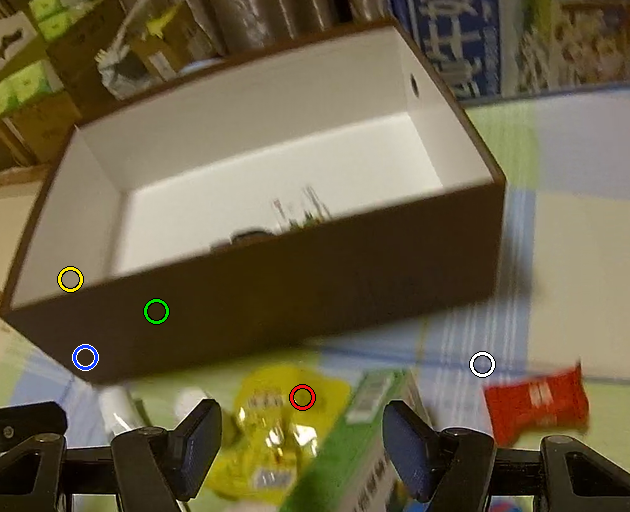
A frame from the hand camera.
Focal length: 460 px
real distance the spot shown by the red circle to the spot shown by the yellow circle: 23 cm.
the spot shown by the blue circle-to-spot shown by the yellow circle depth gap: 5 cm.
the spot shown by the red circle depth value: 30 cm.
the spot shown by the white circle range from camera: 30 cm.
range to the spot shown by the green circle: 29 cm.
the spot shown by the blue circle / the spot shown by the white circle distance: 29 cm.
